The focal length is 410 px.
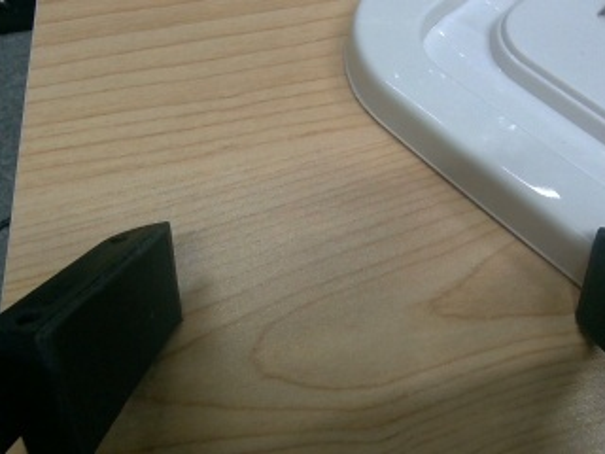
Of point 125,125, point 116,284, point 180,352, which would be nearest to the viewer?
point 116,284

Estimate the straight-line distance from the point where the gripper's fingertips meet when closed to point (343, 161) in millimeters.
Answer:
26

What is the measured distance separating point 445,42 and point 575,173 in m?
0.056

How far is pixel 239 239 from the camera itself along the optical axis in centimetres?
10.6

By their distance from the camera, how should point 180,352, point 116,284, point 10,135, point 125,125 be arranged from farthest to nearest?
1. point 10,135
2. point 125,125
3. point 180,352
4. point 116,284

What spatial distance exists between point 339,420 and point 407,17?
11.0 centimetres

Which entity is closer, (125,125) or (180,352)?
(180,352)

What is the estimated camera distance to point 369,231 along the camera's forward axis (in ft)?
0.341

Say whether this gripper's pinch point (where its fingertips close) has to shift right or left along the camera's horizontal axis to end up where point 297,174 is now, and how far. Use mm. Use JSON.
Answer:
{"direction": "left", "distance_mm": 22}

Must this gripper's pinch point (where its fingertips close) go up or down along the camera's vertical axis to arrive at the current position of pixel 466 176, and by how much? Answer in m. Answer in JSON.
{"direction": "up", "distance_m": 0.020}

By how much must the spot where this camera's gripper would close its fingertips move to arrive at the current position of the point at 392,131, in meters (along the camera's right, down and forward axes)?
(0.005, -0.034, 0.004)

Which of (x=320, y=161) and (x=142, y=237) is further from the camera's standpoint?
(x=320, y=161)

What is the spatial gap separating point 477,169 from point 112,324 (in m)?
0.086

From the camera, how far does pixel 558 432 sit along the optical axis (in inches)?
3.20

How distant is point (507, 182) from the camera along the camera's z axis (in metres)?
0.096

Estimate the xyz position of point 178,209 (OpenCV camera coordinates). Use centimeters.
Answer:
(-3.2, -0.5, 11.0)

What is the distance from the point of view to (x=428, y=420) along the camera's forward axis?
85mm

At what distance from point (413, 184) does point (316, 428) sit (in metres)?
0.064

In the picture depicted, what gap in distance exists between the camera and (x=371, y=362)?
0.091 metres

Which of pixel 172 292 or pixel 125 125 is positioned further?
pixel 125 125

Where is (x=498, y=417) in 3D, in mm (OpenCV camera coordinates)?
(42, 41, 84)

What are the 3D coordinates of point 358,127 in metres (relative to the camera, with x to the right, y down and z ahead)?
(0.016, -0.029, 0.117)

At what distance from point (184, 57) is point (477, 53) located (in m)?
0.091

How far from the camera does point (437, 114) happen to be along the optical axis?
0.104m

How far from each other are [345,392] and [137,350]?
43 mm

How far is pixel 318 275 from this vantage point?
0.329 feet

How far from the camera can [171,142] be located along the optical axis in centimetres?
11.9
